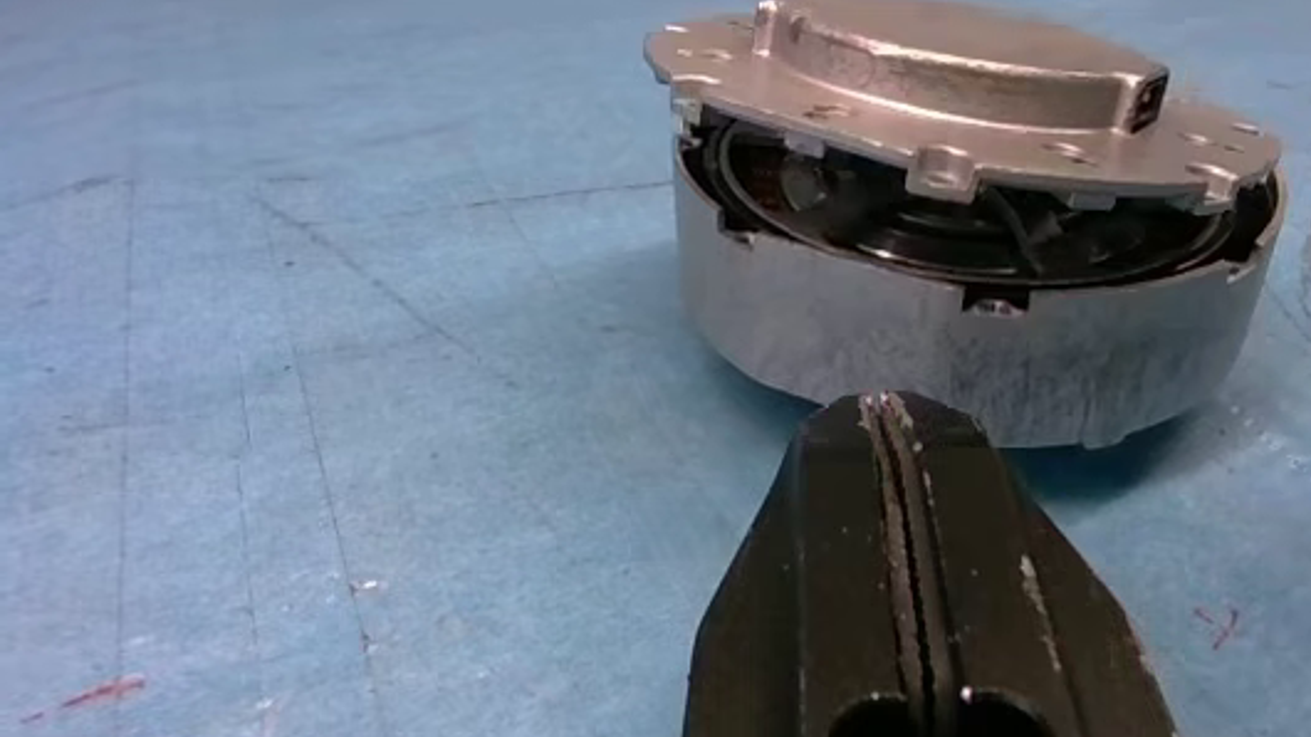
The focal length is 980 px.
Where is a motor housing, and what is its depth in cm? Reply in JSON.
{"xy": [941, 345], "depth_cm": 11.6}
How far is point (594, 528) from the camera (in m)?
0.129
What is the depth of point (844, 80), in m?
0.129
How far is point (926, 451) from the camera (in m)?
0.082
